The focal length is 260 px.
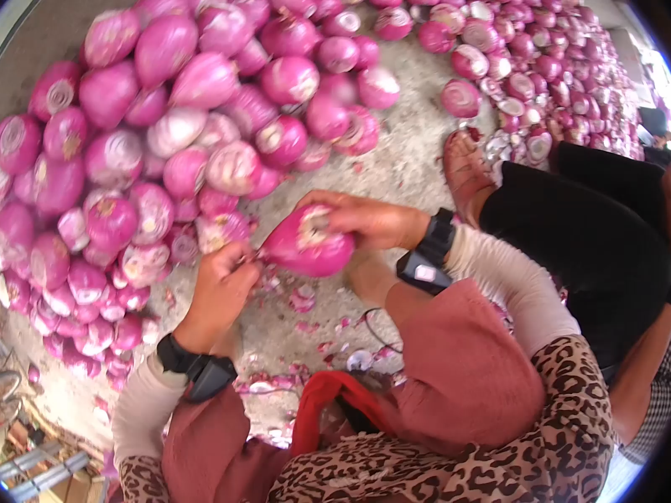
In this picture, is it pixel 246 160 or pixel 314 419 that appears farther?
pixel 314 419

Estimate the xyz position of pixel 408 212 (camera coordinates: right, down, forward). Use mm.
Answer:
(85, -44, 287)

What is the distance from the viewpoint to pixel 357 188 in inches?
18.89

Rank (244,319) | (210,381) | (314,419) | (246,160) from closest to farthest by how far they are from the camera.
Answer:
(210,381), (246,160), (314,419), (244,319)

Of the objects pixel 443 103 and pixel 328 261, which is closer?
pixel 328 261

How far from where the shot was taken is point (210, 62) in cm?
19.7

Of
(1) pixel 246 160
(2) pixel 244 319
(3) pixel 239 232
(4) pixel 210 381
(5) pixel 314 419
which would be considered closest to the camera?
(4) pixel 210 381

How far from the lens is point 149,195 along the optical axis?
264 millimetres

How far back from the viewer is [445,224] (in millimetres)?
288

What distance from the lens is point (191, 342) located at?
0.751 ft

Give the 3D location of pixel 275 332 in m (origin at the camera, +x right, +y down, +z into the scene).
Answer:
(-0.132, 0.183, 0.549)

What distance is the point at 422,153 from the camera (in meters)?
0.485

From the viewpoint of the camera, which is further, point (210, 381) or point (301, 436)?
point (301, 436)

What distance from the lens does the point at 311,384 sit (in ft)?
1.222

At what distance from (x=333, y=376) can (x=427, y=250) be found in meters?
0.222

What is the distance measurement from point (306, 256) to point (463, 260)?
18.3 cm

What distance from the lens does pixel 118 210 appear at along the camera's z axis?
233mm

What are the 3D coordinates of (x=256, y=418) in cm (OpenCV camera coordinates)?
(-23.1, 51.6, 64.2)

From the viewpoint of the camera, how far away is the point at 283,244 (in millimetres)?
266

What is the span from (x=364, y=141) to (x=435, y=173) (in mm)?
200

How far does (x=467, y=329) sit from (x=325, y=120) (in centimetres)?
31.6

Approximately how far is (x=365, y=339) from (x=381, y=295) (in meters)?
0.205

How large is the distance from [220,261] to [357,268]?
0.879 ft
